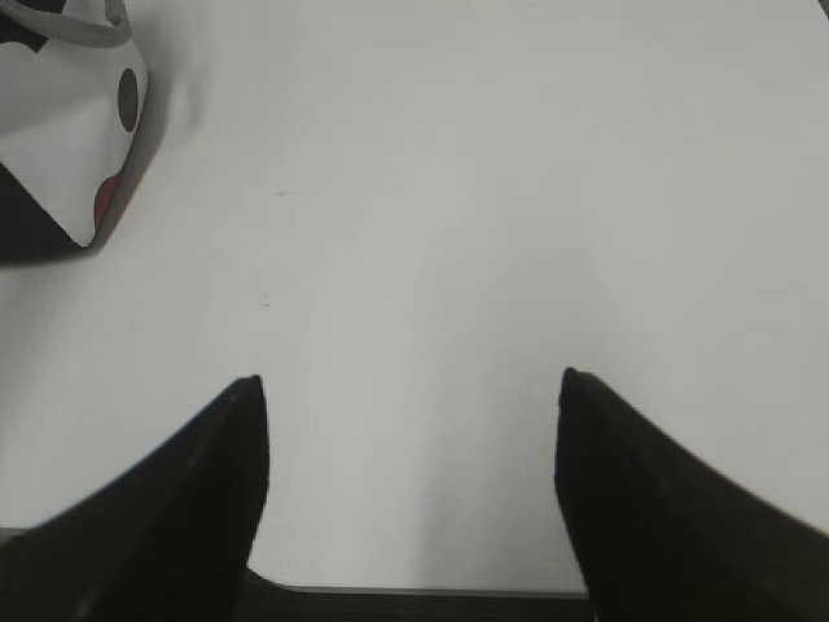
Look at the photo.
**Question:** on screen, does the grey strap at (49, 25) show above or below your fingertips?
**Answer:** Above.

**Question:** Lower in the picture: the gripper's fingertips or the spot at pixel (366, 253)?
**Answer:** The gripper's fingertips.

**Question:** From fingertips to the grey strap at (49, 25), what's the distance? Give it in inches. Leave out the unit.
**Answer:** 15.4

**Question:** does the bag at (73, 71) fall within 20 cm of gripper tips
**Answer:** No.

